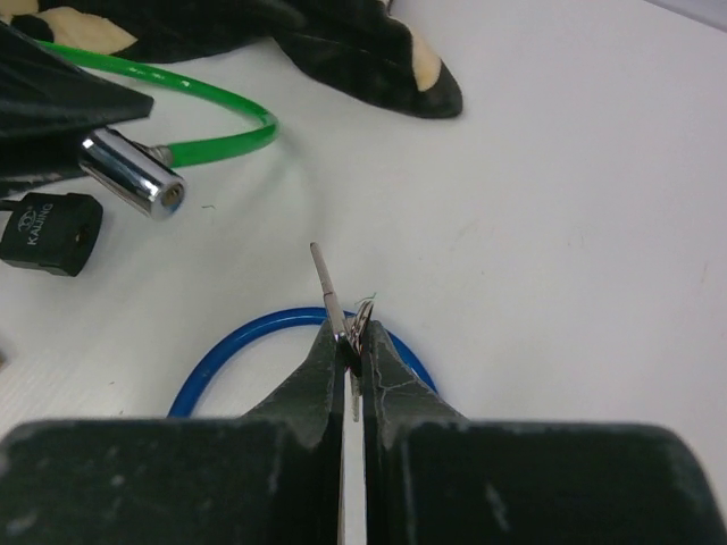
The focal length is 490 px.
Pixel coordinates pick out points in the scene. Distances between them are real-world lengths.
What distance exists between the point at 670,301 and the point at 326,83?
0.31 meters

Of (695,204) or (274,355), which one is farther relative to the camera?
(695,204)

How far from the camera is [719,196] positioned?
0.38m

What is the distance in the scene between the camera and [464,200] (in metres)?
0.37

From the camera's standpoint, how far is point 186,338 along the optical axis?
1.055ft

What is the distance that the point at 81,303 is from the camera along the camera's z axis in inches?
12.98

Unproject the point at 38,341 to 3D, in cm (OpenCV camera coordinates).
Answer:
(-21.4, 4.5, 31.9)

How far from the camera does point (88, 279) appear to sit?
1.105ft

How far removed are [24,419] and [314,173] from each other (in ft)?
0.82

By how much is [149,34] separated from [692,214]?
1.465ft

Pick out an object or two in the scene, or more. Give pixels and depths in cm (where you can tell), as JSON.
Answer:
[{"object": "black padlock", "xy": [42, 233], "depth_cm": 32.1}, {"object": "cylinder", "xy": [130, 174], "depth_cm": 19.7}, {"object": "small silver key", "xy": [325, 283]}]

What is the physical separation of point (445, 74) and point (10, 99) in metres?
0.31

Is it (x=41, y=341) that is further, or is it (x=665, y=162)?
(x=665, y=162)

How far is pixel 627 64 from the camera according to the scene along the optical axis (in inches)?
16.77

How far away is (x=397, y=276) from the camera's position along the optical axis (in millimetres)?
343

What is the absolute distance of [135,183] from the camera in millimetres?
197

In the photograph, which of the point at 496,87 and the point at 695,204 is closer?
the point at 695,204

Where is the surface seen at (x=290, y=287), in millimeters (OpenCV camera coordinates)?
(-50, 10, 338)
